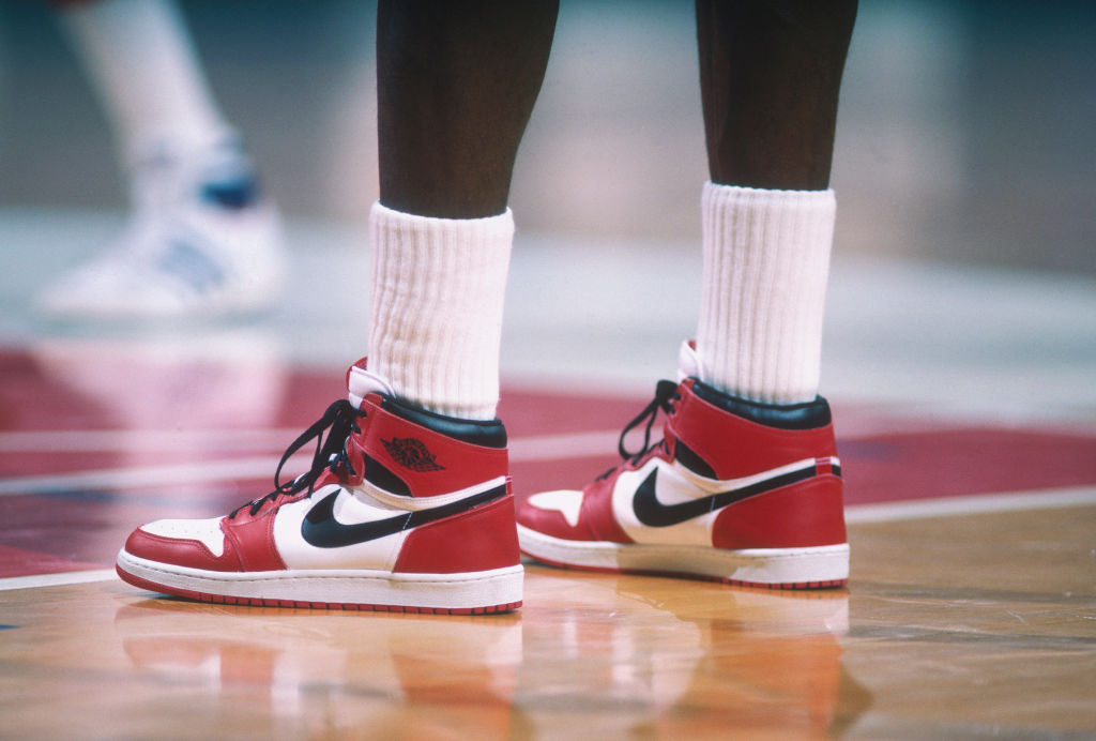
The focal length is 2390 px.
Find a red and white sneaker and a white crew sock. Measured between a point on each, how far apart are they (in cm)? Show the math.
Red and white sneaker: at (358, 519), depth ~ 185.2 cm
White crew sock: at (440, 308), depth ~ 184.1 cm
Gap across the image ~ 17.5 cm
Depth gap = 185.2 - 184.1 = 1.1 cm
Total distance = sqrt(gap across the image**2 + depth gap**2) = sqrt(17.5**2 + 1.1**2) = 17.5 cm
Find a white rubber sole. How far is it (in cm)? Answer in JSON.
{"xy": [333, 587], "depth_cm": 185.3}
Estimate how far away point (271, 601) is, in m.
1.85
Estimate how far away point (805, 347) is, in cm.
199.2
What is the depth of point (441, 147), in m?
1.82
